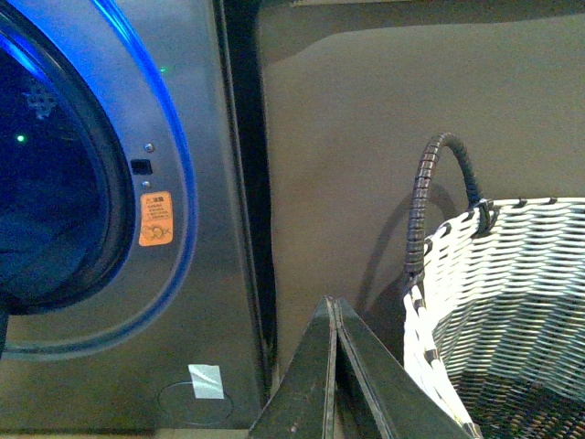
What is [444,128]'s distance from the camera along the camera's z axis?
32.7cm

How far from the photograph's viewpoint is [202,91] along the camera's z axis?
0.304 metres

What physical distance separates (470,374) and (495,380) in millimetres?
33

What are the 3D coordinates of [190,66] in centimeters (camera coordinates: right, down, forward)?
(-8.3, -12.8, 29.3)

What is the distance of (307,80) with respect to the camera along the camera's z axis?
314 millimetres

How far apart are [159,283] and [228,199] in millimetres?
139

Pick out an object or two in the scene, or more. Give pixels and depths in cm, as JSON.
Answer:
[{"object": "white woven basket", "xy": [494, 301], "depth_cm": 39.5}, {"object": "washing machine", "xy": [211, 183], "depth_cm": 34.7}]

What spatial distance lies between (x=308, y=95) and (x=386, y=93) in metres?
0.067

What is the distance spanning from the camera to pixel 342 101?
0.321 meters

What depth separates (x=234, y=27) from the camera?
300 millimetres

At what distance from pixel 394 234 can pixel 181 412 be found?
400 mm

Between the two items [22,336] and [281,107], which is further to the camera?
[22,336]

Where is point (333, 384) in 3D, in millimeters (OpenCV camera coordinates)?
(7, 30, 67)

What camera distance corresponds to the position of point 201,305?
42.1cm

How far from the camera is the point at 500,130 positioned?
325 millimetres

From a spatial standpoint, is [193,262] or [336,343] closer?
[336,343]

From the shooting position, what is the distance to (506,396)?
46.6 centimetres

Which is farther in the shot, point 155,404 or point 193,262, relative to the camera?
point 155,404
